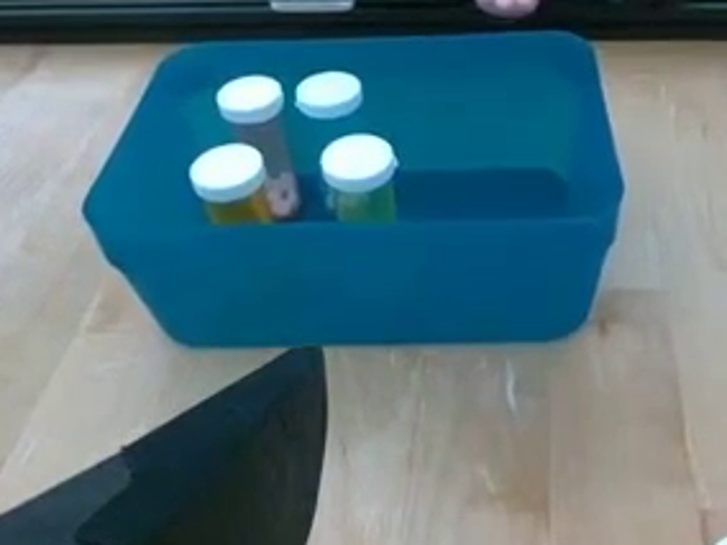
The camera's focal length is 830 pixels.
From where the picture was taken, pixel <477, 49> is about 34.8 cm away.
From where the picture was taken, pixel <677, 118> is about 39.9 cm away.
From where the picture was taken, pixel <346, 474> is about 28.1 cm away.
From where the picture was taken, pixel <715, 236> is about 33.6 cm away.
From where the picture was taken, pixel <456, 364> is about 30.7 cm away.
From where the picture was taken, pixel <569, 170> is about 36.0 cm away.
